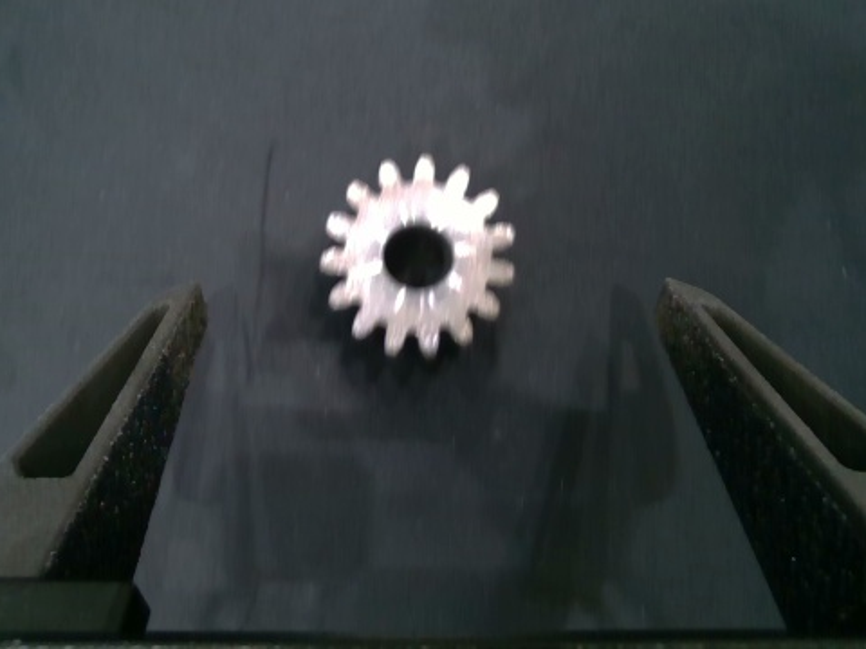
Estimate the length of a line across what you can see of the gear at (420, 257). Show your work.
Physical size: about 3.9 cm
Endpoints: (340, 242), (512, 275)
Size in pixels = sqrt((512 - 340)^2 + (275 - 242)^2) = 175 px
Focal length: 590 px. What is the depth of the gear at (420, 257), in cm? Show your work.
Depth = focal length * physical size / size in pixels = 590 * 3.9 / 175 = 13.1 cm
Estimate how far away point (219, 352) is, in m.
0.156
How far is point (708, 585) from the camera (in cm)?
15.9
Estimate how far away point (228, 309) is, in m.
0.155
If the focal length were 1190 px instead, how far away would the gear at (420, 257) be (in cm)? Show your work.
Depth = focal length * physical size / size in pixels = 1190 * 3.9 / 175 = 26.5 cm
